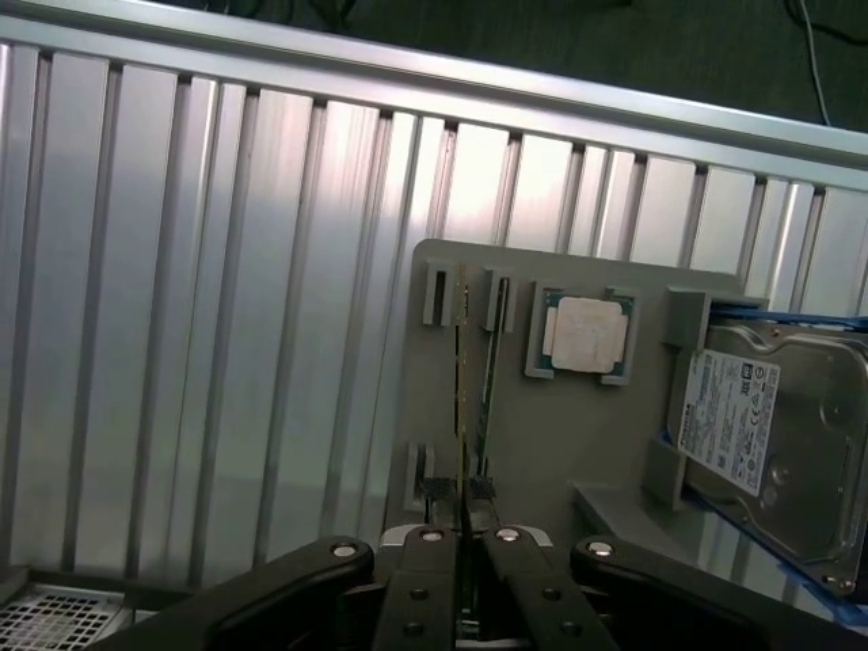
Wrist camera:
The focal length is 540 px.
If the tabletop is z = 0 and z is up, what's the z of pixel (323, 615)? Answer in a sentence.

It's 23.9 cm up.

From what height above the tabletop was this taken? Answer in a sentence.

It's 33.0 cm up.

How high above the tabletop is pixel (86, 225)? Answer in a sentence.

Its height is 0.0 cm.

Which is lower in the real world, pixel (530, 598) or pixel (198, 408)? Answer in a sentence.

Pixel (198, 408) is lower.

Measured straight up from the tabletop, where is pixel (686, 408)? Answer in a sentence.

It's 3.4 cm up.

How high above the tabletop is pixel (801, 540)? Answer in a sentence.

Its height is 13.0 cm.

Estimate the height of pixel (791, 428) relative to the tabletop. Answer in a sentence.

Its height is 11.6 cm.

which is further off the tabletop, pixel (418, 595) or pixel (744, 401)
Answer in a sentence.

Pixel (418, 595) is higher.

